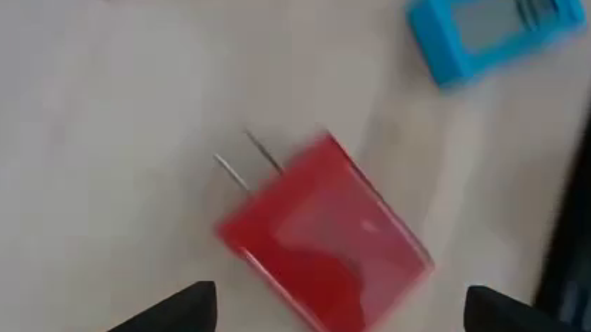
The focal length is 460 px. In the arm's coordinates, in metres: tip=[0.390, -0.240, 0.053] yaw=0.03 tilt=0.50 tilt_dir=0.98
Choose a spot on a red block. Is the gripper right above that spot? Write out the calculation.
Red block: at (325, 241)
Spot straight below the gripper: (303, 292)
Offset right in the picture ≈ 0.006 m
Offset up in the picture ≈ 0.015 m
Picture right, in the arm's axes = (cos(yaw), sin(yaw)) = (cos(0.03), sin(0.03)) = (1.000, 0.030)
Picture up, in the arm's axes = (-sin(yaw), cos(yaw)) = (-0.030, 1.000)
Move = offset right * picture right + offset up * picture up = 0.006 * (1.000, 0.030) + 0.015 * (-0.030, 1.000) = (0.006, 0.015) m
New position = tip + move = (0.390, -0.240) + (0.006, 0.015) = (0.396, -0.225) m
Length of the move = sqrt(0.006^2 + 0.015^2) = 0.016 m
Lined up (within 0.02 m)? 0.016 < 0.02, so yes
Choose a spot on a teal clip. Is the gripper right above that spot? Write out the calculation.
Teal clip: at (495, 16)
Spot straight below the gripper: (303, 292)
Offset right in the picture ≈ 0.079 m
Offset up in the picture ≈ 0.100 m
Picture right, in the arm's axes = (cos(yaw), sin(yaw)) = (cos(0.03), sin(0.03)) = (1.000, 0.030)
Picture up, in the arm's axes = (-sin(yaw), cos(yaw)) = (-0.030, 1.000)
Move = offset right * picture right + offset up * picture up = 0.079 * (1.000, 0.030) + 0.100 * (-0.030, 1.000) = (0.076, 0.102) m
New position = tip + move = (0.390, -0.240) + (0.076, 0.102) = (0.466, -0.138) m
Length of the move = sqrt(0.076^2 + 0.102^2) = 0.127 m
Lined up (within 0.02 m)? 0.127 >= 0.02, so no
